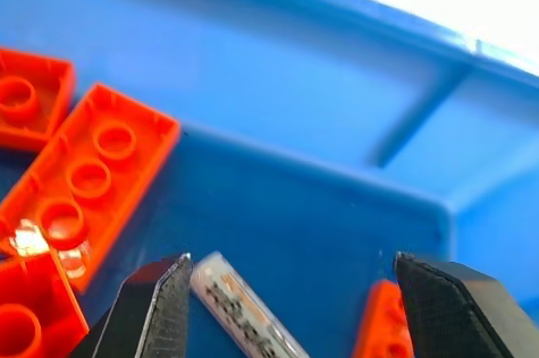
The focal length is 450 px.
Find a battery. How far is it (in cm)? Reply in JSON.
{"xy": [257, 329], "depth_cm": 12.9}
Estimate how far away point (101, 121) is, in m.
0.139
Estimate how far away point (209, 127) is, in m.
0.148
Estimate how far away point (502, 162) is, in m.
0.139
